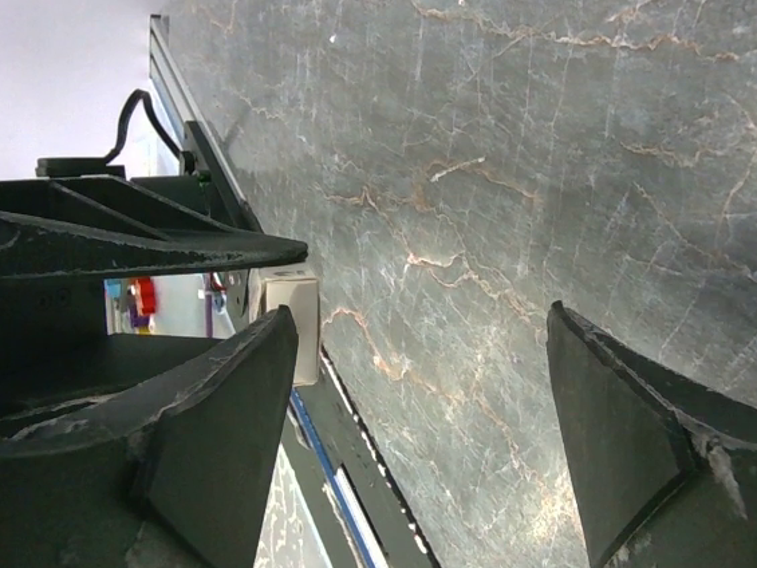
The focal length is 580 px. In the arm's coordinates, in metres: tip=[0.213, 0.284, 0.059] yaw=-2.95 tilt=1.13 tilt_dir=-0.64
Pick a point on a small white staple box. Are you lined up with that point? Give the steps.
Small white staple box: at (284, 286)
Spot straight below the gripper: (561, 293)
Offset right in the image ≈ -0.025 m
Offset up in the image ≈ 0.007 m
Image right, in the arm's axes = (cos(yaw), sin(yaw)) = (cos(-2.95), sin(-2.95)) = (-0.982, -0.190)
Image up, in the arm's axes = (-sin(yaw), cos(yaw)) = (0.190, -0.982)
Move = offset right × image right + offset up × image up = -0.025 × (-0.982, -0.190) + 0.007 × (0.190, -0.982) = (0.026, -0.002) m
Goal = tip + move = (0.213, 0.284) + (0.026, -0.002) = (0.239, 0.282) m
Length of the move = √(0.026² + (-0.002)²) = 0.026 m
Lined up (within 0.02 m)? 0.026 ≥ 0.02, so no
